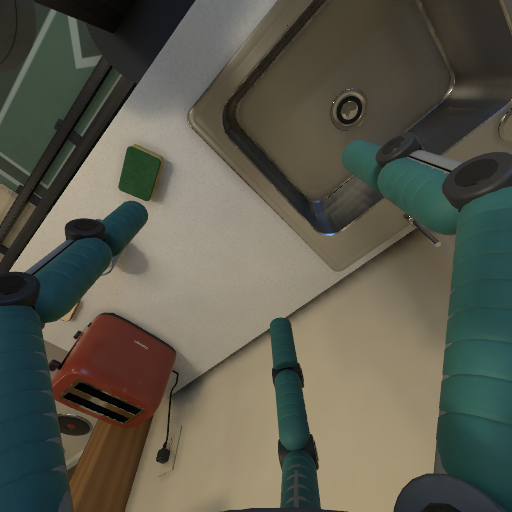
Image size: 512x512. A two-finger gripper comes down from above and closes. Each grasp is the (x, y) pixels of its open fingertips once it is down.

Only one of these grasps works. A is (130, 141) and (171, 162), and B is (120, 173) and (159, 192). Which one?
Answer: B

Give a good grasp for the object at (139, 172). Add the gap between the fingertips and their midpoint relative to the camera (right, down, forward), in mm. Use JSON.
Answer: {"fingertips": [[121, 163], [163, 181]], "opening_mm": 87, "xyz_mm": [-233, -173, 562]}

